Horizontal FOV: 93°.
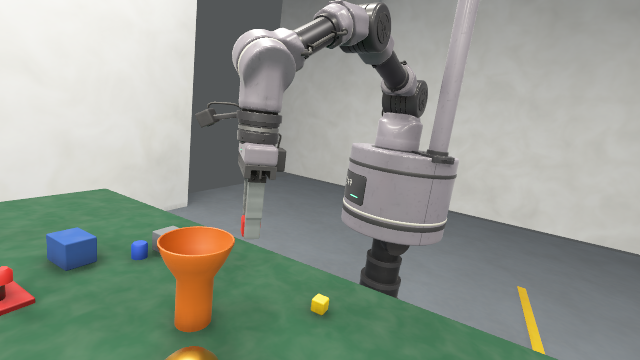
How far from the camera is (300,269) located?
2.523 feet

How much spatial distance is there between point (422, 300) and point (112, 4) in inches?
126.05

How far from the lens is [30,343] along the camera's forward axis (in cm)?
44.8

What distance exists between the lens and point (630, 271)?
320.7 cm

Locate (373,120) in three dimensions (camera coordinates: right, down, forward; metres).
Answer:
(0.912, -1.015, 5.213)

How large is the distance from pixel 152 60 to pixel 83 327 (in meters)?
2.82

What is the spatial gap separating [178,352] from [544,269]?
140.16 inches

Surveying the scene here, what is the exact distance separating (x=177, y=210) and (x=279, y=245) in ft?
4.22

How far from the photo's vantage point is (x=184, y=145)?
3.20 m

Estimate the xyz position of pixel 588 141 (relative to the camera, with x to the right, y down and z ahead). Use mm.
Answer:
(3458, -496, 3937)

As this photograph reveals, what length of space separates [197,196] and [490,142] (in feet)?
13.53

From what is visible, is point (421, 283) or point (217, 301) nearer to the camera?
point (217, 301)

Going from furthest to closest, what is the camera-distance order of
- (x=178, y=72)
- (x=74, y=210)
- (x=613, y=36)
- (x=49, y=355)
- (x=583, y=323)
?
1. (x=613, y=36)
2. (x=178, y=72)
3. (x=583, y=323)
4. (x=74, y=210)
5. (x=49, y=355)

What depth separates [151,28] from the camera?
2662mm

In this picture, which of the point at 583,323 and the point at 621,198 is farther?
the point at 621,198

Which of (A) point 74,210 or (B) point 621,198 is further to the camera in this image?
(B) point 621,198

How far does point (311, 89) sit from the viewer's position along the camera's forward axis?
5.69 m

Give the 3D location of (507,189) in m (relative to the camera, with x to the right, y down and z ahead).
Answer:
(2.708, 0.137, 4.415)

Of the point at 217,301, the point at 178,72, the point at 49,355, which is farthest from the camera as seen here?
the point at 178,72

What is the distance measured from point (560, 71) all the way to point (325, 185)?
368.3 centimetres

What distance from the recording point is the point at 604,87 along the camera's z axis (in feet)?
12.49

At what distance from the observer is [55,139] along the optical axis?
222.3 cm

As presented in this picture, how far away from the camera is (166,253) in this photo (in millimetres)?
456
